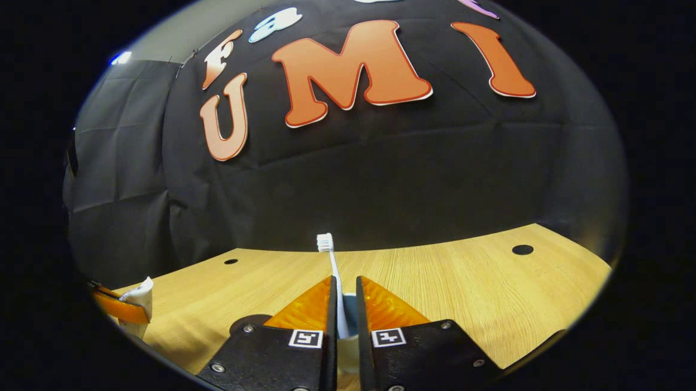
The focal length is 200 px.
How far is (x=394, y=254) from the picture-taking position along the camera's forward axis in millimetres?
441

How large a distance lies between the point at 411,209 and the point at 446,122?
23.9cm

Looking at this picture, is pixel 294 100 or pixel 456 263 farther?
pixel 294 100

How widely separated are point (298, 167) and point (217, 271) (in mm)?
437

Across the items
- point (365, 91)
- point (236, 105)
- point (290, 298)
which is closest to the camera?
point (290, 298)

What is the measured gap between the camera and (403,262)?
39.6cm

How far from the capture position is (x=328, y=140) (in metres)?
0.428

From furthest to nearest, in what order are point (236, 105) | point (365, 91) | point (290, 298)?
point (236, 105), point (365, 91), point (290, 298)

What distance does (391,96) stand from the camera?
353mm

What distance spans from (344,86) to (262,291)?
1.772 ft

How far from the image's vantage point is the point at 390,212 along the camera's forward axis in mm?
450

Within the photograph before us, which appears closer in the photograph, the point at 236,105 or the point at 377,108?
the point at 377,108

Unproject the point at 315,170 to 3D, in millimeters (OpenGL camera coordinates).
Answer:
(-80, 71, -464)

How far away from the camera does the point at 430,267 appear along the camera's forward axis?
1.119 feet

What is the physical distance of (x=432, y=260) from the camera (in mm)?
367

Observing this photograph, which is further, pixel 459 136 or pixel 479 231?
pixel 479 231

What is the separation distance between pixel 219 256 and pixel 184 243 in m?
0.152

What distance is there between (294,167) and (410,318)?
459 mm

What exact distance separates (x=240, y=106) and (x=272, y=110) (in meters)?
0.135

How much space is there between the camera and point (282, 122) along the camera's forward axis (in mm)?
441

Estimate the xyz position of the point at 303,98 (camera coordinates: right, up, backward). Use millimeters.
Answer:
(-105, 267, -404)

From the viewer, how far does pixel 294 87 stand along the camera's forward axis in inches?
15.63

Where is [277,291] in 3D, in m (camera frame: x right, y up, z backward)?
(-0.144, -0.226, -0.333)
